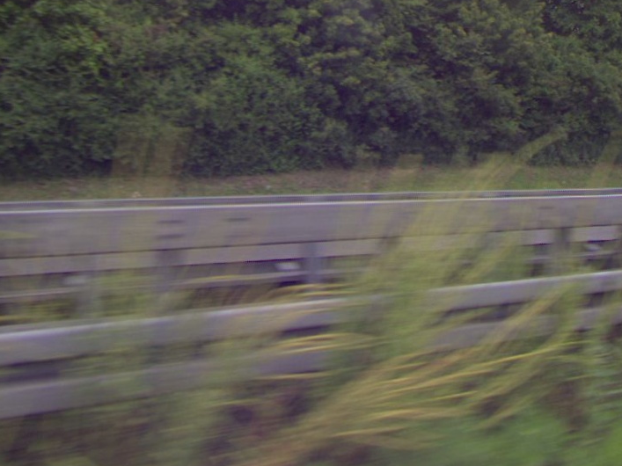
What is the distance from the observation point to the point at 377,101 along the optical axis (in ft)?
104

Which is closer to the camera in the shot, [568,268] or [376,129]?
[568,268]

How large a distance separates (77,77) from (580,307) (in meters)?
23.5

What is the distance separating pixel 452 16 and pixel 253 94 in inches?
390

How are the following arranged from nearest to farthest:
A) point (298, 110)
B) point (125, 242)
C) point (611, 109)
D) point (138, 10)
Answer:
1. point (125, 242)
2. point (138, 10)
3. point (298, 110)
4. point (611, 109)

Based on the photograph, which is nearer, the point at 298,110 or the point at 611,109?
the point at 298,110

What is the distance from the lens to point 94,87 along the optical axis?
26.3m

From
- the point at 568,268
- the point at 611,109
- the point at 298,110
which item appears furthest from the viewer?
the point at 611,109

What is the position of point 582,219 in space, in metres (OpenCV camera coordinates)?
(1.63, -0.08, 5.21)

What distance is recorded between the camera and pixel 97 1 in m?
26.5

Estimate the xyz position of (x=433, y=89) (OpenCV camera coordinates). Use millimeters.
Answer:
(4665, -5256, 32575)

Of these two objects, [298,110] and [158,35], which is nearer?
[158,35]

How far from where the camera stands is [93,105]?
2632 centimetres

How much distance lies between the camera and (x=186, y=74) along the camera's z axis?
2779cm

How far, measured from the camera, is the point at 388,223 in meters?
4.17

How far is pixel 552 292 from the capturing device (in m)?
4.17

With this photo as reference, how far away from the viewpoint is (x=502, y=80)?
115 ft

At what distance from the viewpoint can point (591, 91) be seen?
36.3m

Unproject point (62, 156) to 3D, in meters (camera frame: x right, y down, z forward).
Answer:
(-7.55, -2.27, 26.32)

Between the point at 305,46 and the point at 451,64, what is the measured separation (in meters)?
7.31

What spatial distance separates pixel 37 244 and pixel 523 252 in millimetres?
2621

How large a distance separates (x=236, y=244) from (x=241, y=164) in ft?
86.3

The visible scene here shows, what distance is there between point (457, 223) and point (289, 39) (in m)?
26.0
